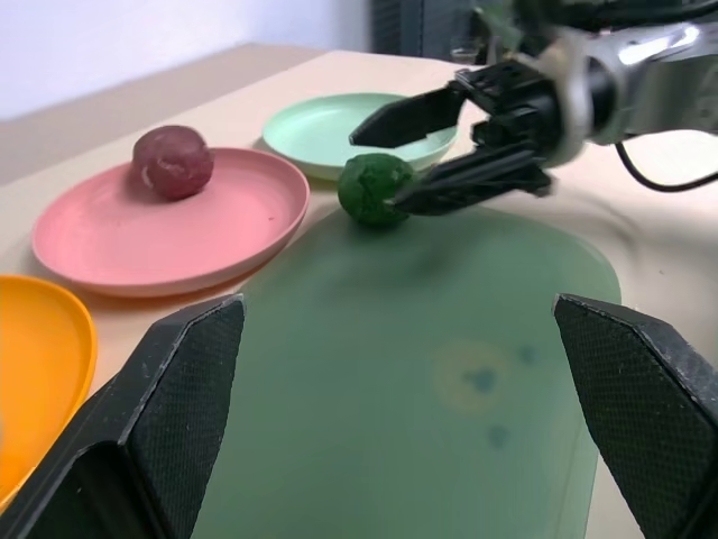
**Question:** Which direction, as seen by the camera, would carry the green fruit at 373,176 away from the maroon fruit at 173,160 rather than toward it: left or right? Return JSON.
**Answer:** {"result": "right"}

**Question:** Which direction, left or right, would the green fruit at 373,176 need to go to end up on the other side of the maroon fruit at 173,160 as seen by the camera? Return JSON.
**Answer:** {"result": "left"}

